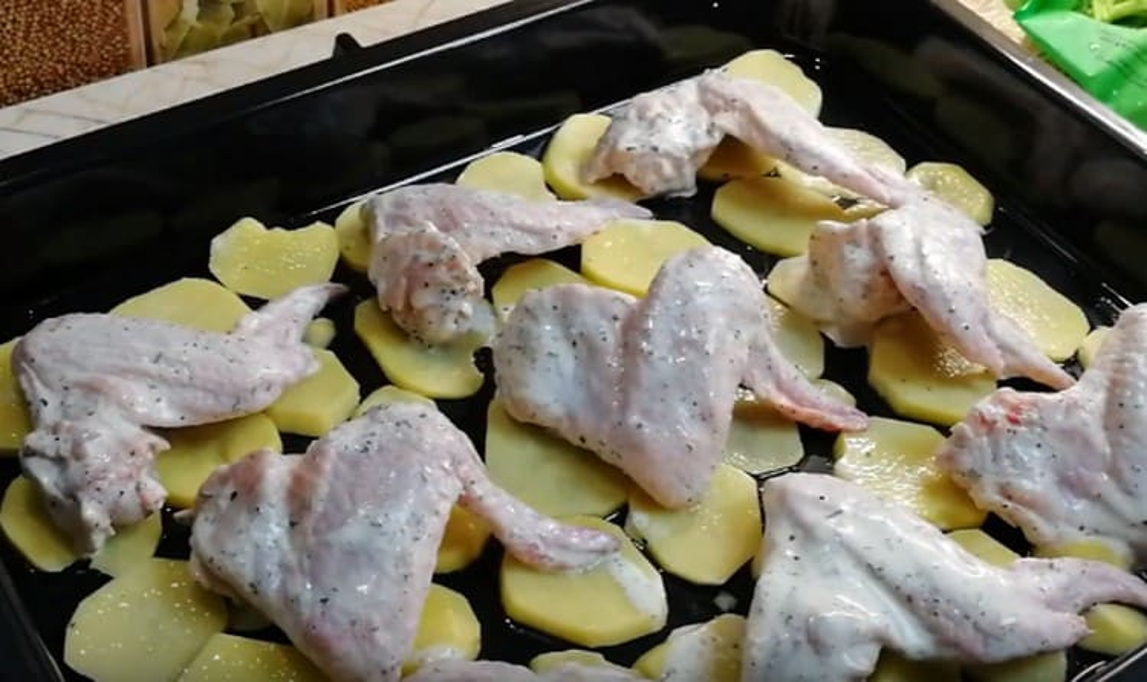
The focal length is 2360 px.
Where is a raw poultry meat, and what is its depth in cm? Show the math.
Location: (653, 369)
Opposite edges: (494, 363), (864, 418)
Span in the image = sqrt((864 - 494)^2 + (418 - 363)^2) = 374 px
Physical span: about 14.4 cm
Distance from the camera = focal length * physical span / span in the image = 2360 * 14.4 / 374 = 90.9 cm
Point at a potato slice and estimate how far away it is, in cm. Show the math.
Location: (589, 595)
Opposite edges: (502, 595), (664, 595)
Span in the image = 664 - 502 = 162 px
Physical span: about 5.9 cm
Distance from the camera = focal length * physical span / span in the image = 2360 * 5.9 / 162 = 86.0 cm
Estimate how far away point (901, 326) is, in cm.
97.7
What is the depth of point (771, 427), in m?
0.934
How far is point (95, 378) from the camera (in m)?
0.888
